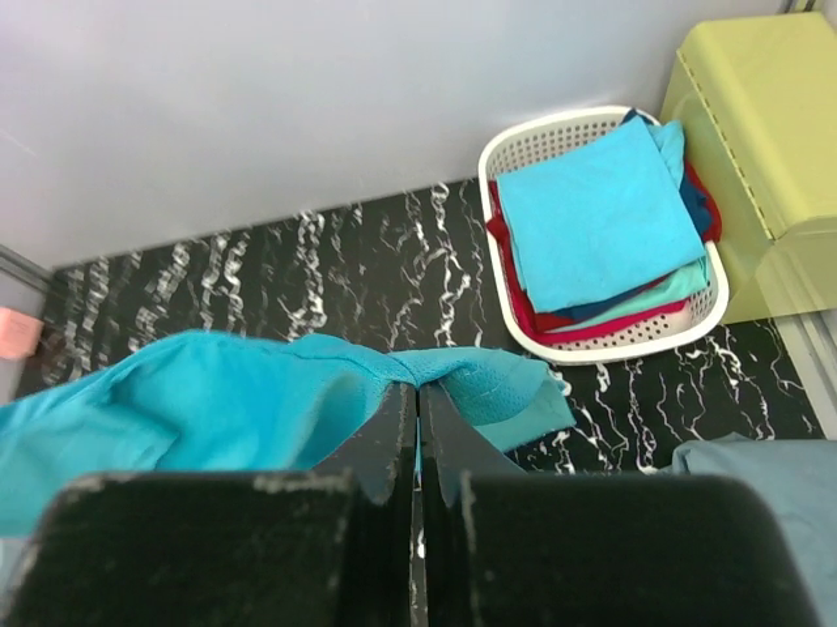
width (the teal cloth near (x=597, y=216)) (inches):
7.5
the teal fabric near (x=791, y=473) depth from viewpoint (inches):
19.4
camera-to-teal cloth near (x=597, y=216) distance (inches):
23.5
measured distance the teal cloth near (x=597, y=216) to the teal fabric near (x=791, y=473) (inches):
13.0
